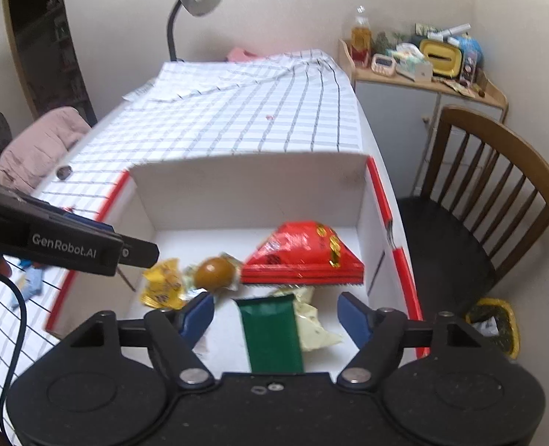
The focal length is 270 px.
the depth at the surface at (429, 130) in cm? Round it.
80 cm.

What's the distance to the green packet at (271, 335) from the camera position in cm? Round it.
20 cm.

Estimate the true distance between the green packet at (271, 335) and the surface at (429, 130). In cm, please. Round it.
90 cm.

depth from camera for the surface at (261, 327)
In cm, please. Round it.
21 cm.

